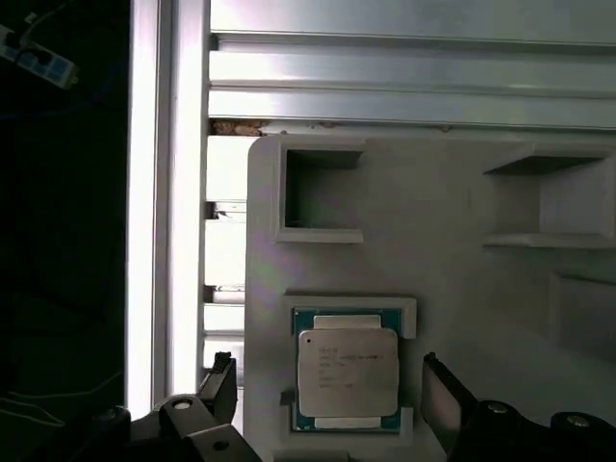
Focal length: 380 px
- Depth-wise, pixel x=285, y=175 or pixel x=320, y=20: which comes first?
= pixel x=285, y=175
- Which is further into the scene, pixel x=21, y=343 or pixel x=584, y=73?
= pixel x=21, y=343
- the depth at the grey holder at pixel x=452, y=298 (cm)? Leave out the unit.
= 18
- Taking depth into account, what's the distance between pixel x=529, y=443 and pixel x=21, y=343 (cm)? Leave out the unit.
= 125
- Estimate the distance between the camera and the cpu at pixel x=346, y=377. [cm] Leave out the unit.
= 16
- From where this photo was taken, how far away is pixel x=351, y=428 (cm)? Leave out the unit.
= 17
- Depth estimate for pixel x=246, y=91, please. [cm] Leave out the unit.
= 18
- Distance of pixel x=529, y=443 from the lens (cm)? Leave out the unit.
= 9
